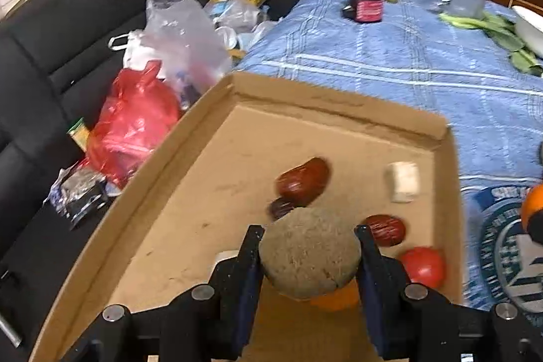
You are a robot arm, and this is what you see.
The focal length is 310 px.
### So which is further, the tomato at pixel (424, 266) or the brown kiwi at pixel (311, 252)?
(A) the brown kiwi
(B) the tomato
(B)

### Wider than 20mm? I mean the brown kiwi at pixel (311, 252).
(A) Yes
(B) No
(A)

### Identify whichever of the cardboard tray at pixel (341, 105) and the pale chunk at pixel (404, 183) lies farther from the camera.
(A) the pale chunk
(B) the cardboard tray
(B)

